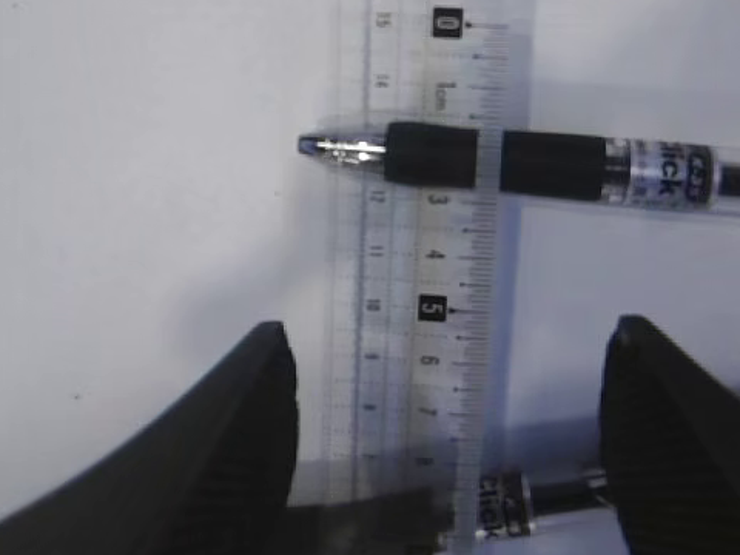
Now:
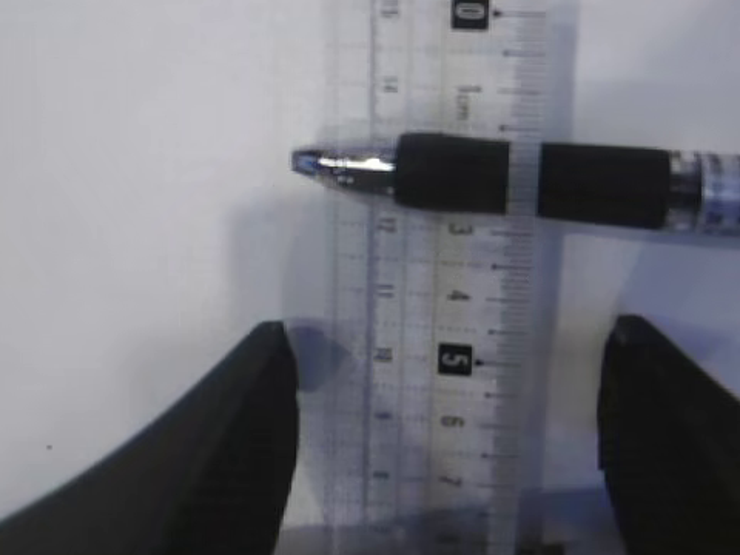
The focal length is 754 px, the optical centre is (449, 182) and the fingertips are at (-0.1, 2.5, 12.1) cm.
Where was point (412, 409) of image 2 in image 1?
[396, 350]
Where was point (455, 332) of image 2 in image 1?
[432, 285]
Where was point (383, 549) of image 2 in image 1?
[371, 470]
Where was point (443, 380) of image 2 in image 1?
[422, 325]
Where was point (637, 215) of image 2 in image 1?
[579, 189]
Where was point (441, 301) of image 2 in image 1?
[421, 259]
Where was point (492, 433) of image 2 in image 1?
[462, 370]
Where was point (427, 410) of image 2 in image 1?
[409, 351]
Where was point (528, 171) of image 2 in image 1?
[492, 152]
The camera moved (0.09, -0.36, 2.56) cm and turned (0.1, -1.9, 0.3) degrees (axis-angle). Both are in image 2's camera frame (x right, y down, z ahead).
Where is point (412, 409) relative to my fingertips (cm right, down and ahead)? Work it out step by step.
Same point in image 1: (396, 350)
Lens distortion: small
Without the rotation = (396, 350) rotated by (-0.1, 1.9, -0.3) degrees = (422, 351)
Shift in y = 351 − 409 = -58 px
Pixels from centre = 351 − 182 = 169 px
Depth = (focal length × move down − pixels from centre × move ahead) ÷ shift = (754 × (-0.36) − 169 × 2.56) ÷ (-58) = (-271.44 − 432.64) ÷ (-58) = -704.08 ÷ (-58) = 12.1 cm
Right of the camera = (x − centre x) × depth ÷ focal length = (412 − 449) × 12.1 ÷ 754 = -0.6 cm
Down from the camera = (y − centre y) × depth ÷ focal length = (409 − 182) × 12.1 ÷ 754 = 3.6 cm
From the fingertips = (right, down, depth) − fingertips = (-0.6, 3.6, 12.1) − (-0.1, 2.5, 12.1) = (-0.5, 1.1, 0.0) cm
Between the fingers? yes
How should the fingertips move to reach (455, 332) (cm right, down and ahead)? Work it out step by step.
Same point in image 1: (432, 285)
Lens distortion: small
Without the rotation = (432, 285) rotated by (-0.1, 1.9, -0.3) degrees = (458, 286)
Shift in y = 286 − 332 = -46 px
Pixels from centre = 286 − 182 = 104 px
Depth = (focal length × move down − pixels from centre × move ahead) ÷ shift = (754 × (-0.36) − 104 × 2.56) ÷ (-46) = (-271.44 − 266.24) ÷ (-46) = -537.68 ÷ (-46) = 11.7 cm
Right of the camera = (x − centre x) × depth ÷ focal length = (455 − 449) × 11.7 ÷ 754 = 0.1 cm
Down from the camera = (y − centre y) × depth ÷ focal length = (332 − 182) × 11.7 ÷ 754 = 2.3 cm
From the fingertips = (right, down, depth) − fingertips = (0.1, 2.3, 11.7) − (-0.1, 2.5, 12.1) = (0.2, -0.2, -0.4) cm
Between the fingers? yes
